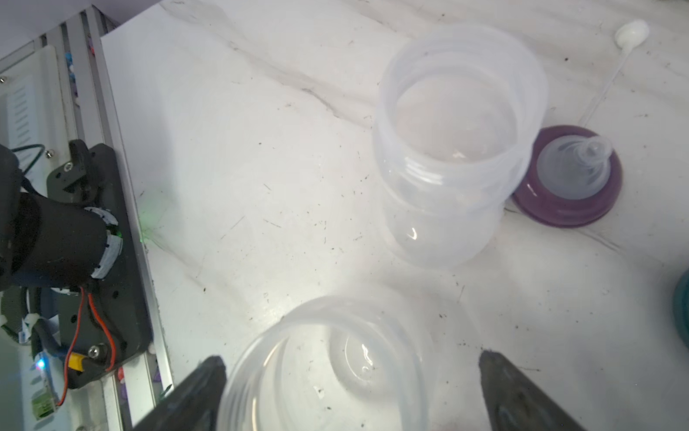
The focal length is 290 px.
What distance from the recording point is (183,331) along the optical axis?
23.7 cm

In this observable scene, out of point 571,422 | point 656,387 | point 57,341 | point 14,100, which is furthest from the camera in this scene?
point 14,100

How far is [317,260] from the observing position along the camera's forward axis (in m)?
0.23

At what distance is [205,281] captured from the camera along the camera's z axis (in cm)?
24.5

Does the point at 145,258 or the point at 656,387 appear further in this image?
the point at 145,258

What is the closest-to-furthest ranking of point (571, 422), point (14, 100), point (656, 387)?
point (571, 422) < point (656, 387) < point (14, 100)

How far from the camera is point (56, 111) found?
13.23 inches

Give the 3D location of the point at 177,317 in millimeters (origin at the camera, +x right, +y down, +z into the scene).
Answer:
(-135, 76, 242)

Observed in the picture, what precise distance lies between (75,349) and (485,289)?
1.044 feet

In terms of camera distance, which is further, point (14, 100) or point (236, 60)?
point (14, 100)

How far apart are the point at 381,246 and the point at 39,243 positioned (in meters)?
0.24

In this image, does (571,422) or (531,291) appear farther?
(531,291)

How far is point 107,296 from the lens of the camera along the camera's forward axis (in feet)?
0.82

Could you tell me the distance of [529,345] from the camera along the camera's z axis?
187 millimetres

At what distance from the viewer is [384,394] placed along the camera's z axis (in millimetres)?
197

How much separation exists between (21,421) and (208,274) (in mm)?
183

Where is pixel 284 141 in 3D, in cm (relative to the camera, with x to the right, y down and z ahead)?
(-5.5, -6.3, 26.4)

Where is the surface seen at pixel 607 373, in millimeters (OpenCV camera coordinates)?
(158, 88, 176)

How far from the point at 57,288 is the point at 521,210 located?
369 mm

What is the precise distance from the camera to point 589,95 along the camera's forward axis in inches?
8.61

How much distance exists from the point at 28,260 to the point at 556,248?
36.3 centimetres

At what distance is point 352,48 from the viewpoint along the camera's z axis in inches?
10.84

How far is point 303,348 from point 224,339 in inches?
2.50
